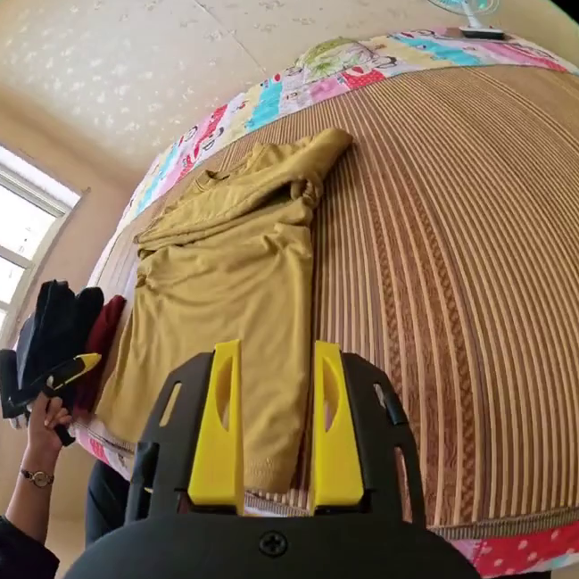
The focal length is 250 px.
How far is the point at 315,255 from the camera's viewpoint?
0.975ft

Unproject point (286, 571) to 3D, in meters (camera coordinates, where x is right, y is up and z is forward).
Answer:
(0.001, -0.053, 0.027)

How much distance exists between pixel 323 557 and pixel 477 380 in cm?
17.7

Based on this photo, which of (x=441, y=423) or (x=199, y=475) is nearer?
(x=199, y=475)

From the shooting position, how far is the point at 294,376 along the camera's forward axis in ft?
0.69

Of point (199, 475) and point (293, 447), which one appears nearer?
point (199, 475)

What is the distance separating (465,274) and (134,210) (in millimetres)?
1309

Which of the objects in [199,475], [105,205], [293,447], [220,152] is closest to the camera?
[199,475]

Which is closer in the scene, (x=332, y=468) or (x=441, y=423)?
(x=332, y=468)

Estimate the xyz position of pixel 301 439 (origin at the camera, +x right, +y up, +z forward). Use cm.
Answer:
(1.2, -12.5, 18.3)

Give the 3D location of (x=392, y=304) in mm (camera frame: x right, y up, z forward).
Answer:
(93, -11, 218)

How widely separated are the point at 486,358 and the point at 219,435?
19.4 centimetres

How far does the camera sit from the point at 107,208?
1475mm

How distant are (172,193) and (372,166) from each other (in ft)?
2.27

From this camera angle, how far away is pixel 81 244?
130.9cm

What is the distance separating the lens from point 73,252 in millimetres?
1263

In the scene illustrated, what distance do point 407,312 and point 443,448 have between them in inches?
4.51

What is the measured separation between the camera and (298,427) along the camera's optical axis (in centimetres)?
18.1

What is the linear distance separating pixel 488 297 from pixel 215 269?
0.32 metres

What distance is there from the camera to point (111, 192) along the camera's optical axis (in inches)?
59.34

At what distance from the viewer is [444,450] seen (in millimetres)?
131

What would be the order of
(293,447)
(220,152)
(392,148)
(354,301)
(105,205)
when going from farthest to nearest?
(105,205) → (220,152) → (392,148) → (354,301) → (293,447)

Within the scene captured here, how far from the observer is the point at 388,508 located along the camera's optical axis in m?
0.04
